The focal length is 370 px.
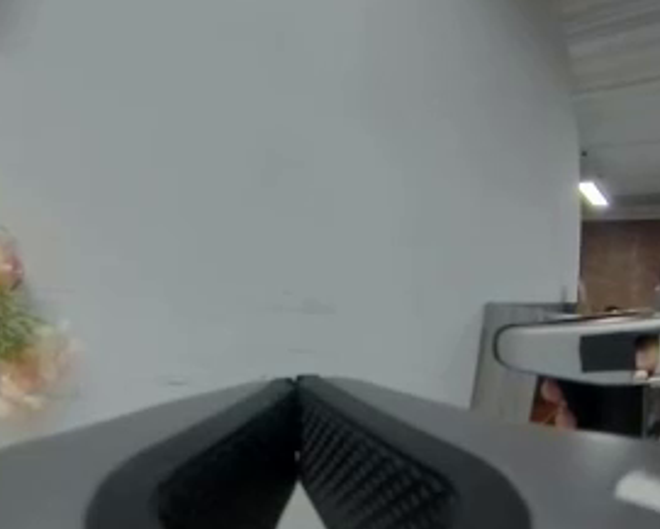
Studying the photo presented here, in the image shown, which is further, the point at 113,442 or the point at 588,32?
the point at 588,32

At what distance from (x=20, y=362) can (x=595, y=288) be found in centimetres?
529.2

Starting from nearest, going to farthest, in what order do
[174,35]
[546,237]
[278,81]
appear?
[174,35]
[278,81]
[546,237]

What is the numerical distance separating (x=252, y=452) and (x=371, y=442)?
0.028 m

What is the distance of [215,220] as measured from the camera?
14.91 inches

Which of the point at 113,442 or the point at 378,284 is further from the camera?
the point at 378,284

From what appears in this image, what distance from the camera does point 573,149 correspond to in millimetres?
1325

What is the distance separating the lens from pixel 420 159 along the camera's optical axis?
613 millimetres

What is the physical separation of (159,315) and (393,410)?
1.040 feet

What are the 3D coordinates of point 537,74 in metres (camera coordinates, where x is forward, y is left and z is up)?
(1.043, -0.700, 0.593)

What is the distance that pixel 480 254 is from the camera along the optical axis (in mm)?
777

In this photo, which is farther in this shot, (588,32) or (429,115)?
(588,32)

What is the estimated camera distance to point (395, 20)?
0.553 meters

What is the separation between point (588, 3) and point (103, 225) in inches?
89.78

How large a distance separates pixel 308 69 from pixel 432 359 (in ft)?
1.764

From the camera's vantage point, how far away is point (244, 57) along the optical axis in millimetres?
377

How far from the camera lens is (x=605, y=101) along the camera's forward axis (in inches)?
84.99

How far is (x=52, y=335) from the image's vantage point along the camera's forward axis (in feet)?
0.686

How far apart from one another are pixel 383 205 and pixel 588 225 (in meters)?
4.874

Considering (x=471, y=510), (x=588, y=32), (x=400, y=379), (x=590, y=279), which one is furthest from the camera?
(x=590, y=279)

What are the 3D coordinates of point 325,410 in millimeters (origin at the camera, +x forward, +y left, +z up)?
(96, 1, -38)

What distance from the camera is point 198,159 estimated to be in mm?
357

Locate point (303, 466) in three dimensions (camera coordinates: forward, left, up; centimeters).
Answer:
(10.7, 0.7, -6.1)
